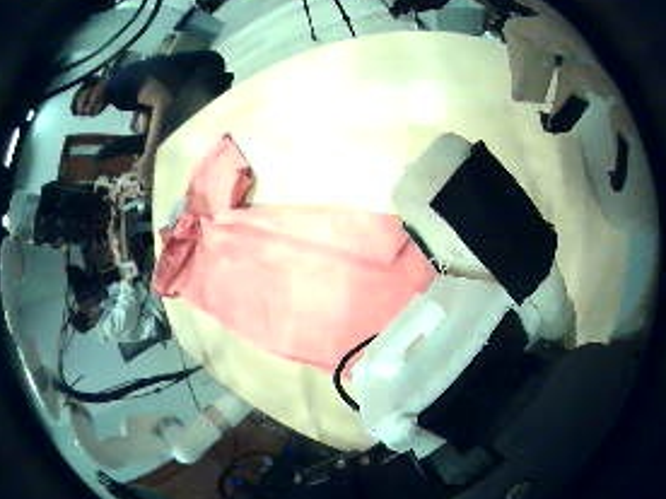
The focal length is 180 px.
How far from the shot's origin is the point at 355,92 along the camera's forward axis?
0.576ft

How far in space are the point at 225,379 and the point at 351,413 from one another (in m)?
0.390

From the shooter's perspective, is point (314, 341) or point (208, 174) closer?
point (314, 341)

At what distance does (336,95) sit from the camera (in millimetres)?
185

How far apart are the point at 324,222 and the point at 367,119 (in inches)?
5.16

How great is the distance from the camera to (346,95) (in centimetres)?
18.1

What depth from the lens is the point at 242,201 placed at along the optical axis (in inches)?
10.07

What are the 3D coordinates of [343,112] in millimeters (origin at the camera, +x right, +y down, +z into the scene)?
(15, -165, 186)

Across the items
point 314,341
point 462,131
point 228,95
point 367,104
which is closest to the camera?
point 462,131

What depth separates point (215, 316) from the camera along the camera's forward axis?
0.289m

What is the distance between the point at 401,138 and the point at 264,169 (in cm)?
18.7

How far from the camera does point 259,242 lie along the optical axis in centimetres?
22.6

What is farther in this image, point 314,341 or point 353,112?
point 314,341

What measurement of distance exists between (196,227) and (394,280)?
32.2cm

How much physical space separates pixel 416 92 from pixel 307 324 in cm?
31.2

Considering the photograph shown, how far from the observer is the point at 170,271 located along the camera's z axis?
0.296 metres

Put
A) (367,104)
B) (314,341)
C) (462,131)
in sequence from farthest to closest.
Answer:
(314,341) > (367,104) > (462,131)

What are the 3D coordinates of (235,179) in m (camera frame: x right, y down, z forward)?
(-0.158, -0.114, 0.260)

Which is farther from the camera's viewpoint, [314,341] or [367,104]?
[314,341]

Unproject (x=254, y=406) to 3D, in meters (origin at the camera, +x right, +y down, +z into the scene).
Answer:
(-0.208, 0.430, 0.369)

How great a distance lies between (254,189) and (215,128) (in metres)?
0.190

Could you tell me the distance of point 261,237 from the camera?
0.221 metres

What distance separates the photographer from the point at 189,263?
31.7 centimetres
